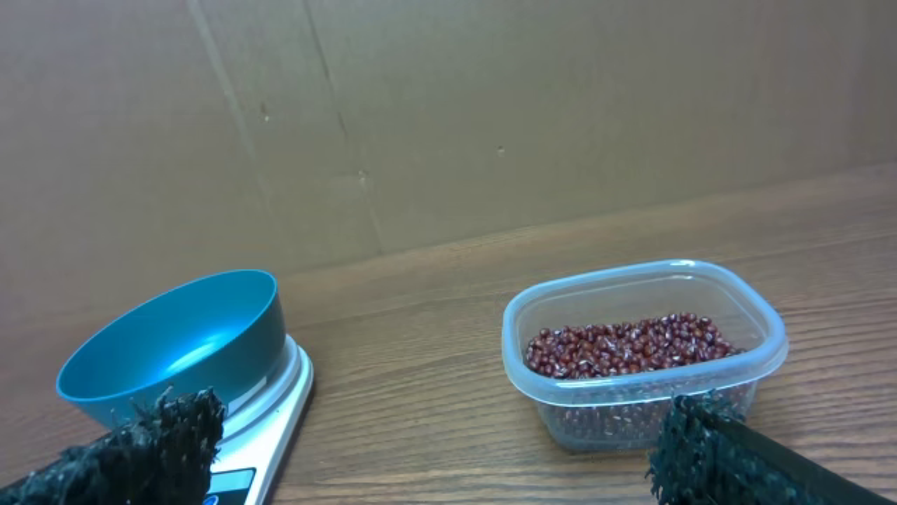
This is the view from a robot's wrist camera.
Rotating the image by a full turn, which half holds the blue bowl at pixel x=198, y=341, left or right?

left

Because of the white scale at pixel x=266, y=411, which side of the frame is the safe lane, left or right?

right

